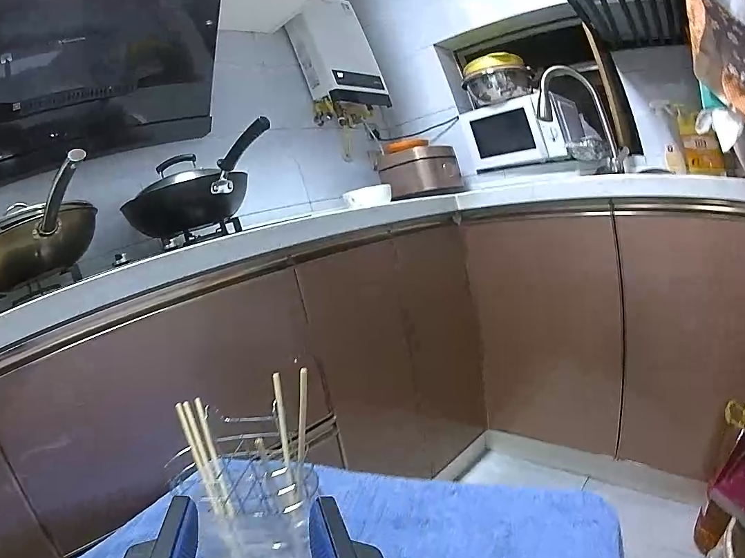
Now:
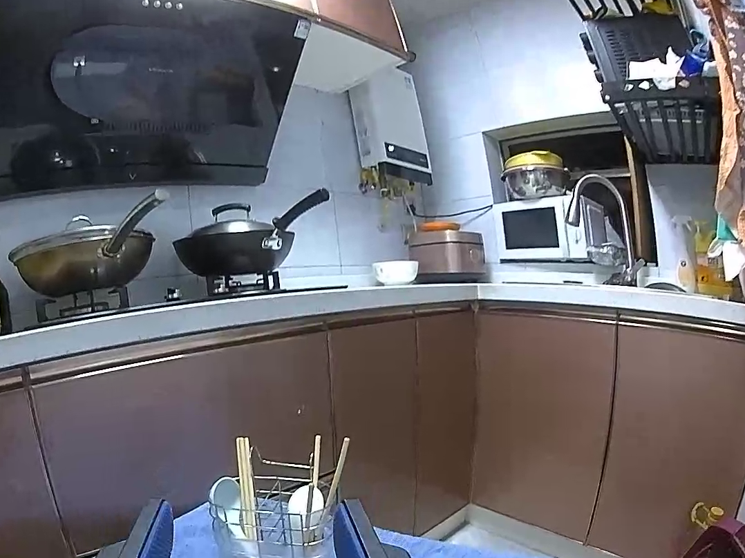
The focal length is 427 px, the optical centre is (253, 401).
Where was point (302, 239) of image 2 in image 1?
[262, 182]
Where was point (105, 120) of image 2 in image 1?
[29, 103]
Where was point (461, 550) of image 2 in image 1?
[479, 490]
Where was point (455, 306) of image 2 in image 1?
[435, 221]
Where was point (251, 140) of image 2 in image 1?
[191, 93]
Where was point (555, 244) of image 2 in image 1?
[532, 145]
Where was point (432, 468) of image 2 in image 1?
[440, 398]
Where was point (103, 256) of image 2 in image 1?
[40, 237]
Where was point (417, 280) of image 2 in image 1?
[391, 202]
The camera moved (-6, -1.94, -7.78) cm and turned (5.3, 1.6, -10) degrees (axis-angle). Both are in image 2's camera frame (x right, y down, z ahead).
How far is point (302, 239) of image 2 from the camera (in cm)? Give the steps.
Match in image 1: (262, 182)
Lens distortion: too large to triangulate
Depth by eye ≈ 145.5 cm
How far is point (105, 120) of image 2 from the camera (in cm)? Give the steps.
Match in image 1: (29, 103)
Lens distortion: too large to triangulate
Depth by eye ≈ 78.0 cm
